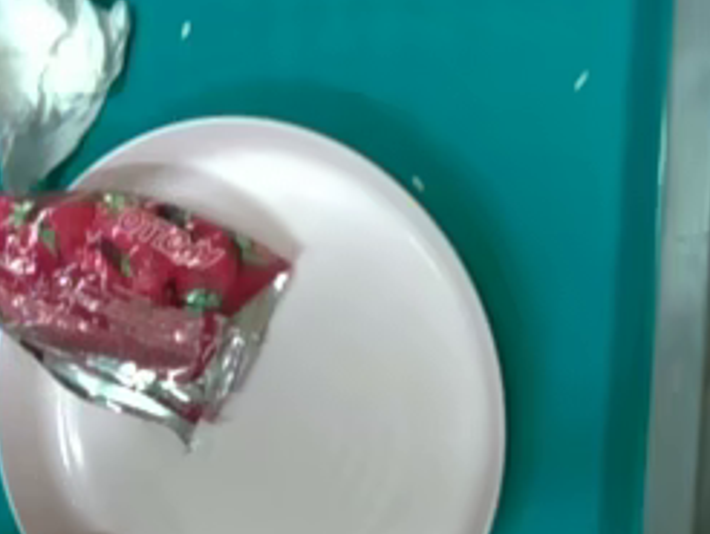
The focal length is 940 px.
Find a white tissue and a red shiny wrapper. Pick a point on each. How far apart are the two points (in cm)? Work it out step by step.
White tissue: at (18, 33), depth ≈ 30.6 cm
Red shiny wrapper: at (128, 290), depth ≈ 29.1 cm
Difference in the image plane ≈ 9.5 cm
Depth difference = 30.6 - 29.1 = 1.5 cm
Total distance = sqrt(difference in the image plane^2 + depth difference^2) = sqrt(9.5^2 + 1.5^2) = 9.6 cm
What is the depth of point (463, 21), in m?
0.28
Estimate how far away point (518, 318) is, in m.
0.28
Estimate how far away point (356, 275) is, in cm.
29.0
